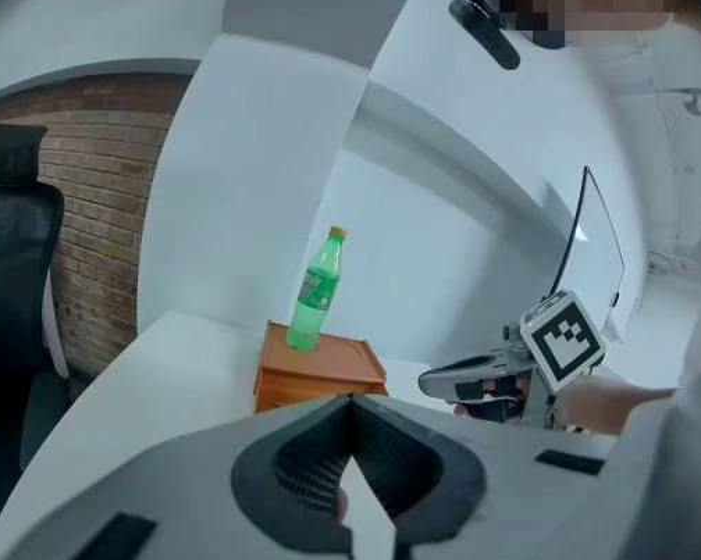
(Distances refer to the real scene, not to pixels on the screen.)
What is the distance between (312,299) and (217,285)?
0.270m

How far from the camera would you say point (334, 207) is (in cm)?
65.3

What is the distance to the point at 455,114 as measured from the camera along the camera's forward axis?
504 millimetres

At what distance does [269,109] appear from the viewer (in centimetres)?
38.3

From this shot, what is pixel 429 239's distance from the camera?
75.8cm

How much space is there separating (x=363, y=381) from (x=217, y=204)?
48.5 centimetres

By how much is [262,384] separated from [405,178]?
0.724m

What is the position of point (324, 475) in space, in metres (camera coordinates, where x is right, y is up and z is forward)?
(-0.010, -0.084, 0.068)

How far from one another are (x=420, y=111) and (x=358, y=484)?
832 millimetres

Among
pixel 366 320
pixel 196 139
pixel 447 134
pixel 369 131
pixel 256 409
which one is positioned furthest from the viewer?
pixel 366 320

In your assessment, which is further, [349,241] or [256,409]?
[349,241]

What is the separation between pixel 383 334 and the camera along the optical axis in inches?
32.29

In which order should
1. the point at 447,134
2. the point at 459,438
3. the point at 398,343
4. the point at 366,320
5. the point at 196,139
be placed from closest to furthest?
the point at 459,438 < the point at 196,139 < the point at 447,134 < the point at 366,320 < the point at 398,343

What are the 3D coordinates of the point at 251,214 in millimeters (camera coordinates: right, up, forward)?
(-219, 148, 432)

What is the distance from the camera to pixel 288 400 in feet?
1.057

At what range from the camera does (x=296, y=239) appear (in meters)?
0.467

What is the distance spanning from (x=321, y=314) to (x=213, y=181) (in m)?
0.380

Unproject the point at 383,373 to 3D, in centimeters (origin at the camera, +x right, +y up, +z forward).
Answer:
(6.6, -18.5, 39.3)

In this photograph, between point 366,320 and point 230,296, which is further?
point 366,320

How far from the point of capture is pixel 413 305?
0.817 metres

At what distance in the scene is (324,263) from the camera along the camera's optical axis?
1.149 feet

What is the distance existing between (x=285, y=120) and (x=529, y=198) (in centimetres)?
87.5

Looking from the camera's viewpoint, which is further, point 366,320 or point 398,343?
point 398,343
